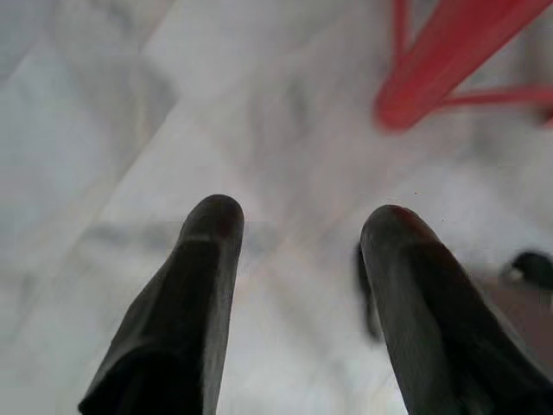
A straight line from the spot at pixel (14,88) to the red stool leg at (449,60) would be 0.931 m long.
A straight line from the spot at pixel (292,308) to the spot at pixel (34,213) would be 0.588 m long.
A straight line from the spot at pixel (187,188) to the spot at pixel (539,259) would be 0.646 m long.
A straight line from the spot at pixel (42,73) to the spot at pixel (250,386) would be 0.827 m long.
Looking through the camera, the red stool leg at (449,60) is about 0.406 m away.
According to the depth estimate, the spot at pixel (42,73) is 0.811 m from the camera.
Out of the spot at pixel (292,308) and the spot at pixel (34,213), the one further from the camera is the spot at pixel (34,213).
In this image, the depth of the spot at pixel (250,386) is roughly 0.658 m.
